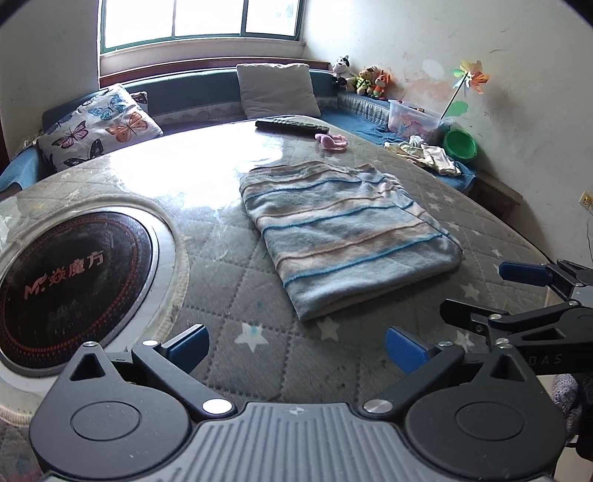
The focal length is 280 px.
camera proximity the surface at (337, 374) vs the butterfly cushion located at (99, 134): the surface at (337, 374)
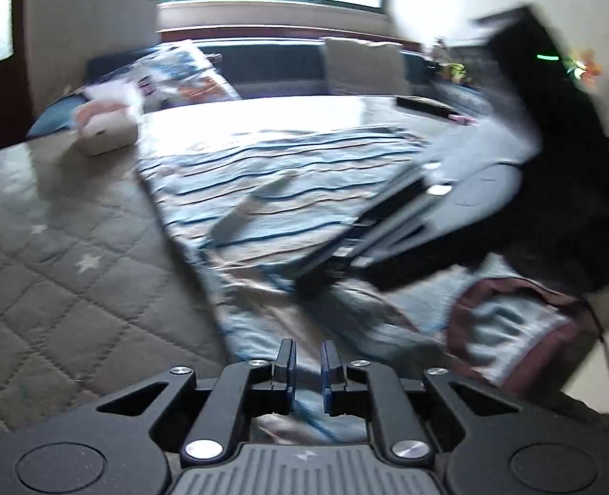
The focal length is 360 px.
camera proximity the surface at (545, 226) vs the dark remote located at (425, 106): the surface at (545, 226)
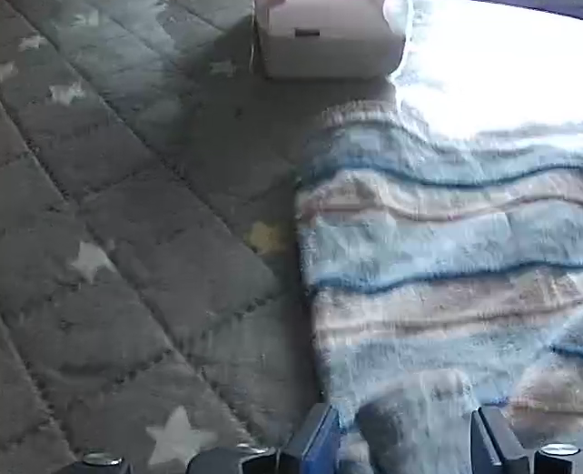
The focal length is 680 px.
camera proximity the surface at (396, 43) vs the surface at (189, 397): the surface at (189, 397)
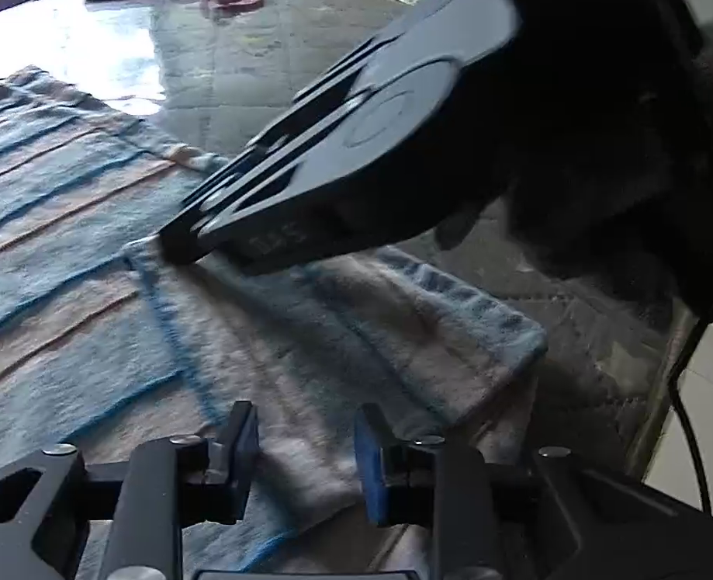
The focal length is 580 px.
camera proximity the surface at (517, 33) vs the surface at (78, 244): the surface at (517, 33)
